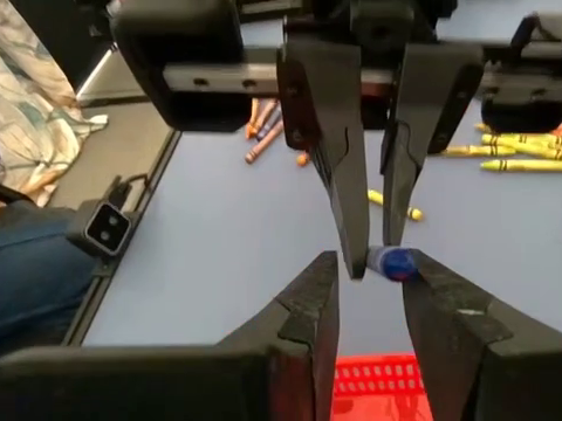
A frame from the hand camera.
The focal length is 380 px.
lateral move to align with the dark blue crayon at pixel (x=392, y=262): 0.4cm right
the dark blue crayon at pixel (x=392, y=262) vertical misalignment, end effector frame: 1.2cm up
